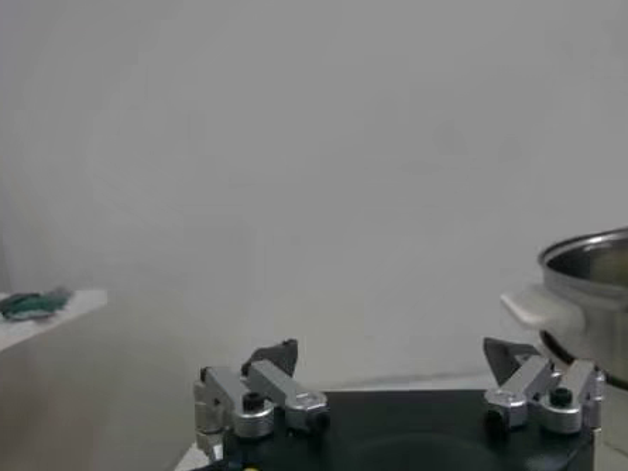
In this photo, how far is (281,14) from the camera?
2.122 feet

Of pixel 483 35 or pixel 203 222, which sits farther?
pixel 203 222

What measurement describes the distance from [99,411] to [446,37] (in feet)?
2.569

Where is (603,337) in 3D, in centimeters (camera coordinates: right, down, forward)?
(20.3, 7.2, 30.2)

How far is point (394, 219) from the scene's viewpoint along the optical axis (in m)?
0.661

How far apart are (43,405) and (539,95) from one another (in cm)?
90.4

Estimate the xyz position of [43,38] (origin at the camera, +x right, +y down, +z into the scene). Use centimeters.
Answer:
(-38.4, -28.1, 70.9)

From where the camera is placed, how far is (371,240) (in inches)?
26.45

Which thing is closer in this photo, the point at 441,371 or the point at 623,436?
the point at 623,436

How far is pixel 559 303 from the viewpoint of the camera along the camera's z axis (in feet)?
1.108

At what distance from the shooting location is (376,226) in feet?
2.190

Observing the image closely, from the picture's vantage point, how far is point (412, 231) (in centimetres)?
66.0

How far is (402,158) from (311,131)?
0.135 m

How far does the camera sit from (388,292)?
68.0 centimetres

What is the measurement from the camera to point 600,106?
590 millimetres

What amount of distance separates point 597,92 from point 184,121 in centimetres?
58.0

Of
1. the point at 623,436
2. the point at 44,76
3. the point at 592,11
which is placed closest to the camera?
the point at 623,436

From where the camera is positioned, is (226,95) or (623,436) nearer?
(623,436)

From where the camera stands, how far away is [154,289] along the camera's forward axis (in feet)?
2.428

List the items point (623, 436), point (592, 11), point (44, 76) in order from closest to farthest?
1. point (623, 436)
2. point (592, 11)
3. point (44, 76)

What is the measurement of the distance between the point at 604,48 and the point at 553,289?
42.2cm

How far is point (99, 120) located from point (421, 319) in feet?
1.818

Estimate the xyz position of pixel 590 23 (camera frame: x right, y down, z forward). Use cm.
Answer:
(37.0, -28.5, 57.9)
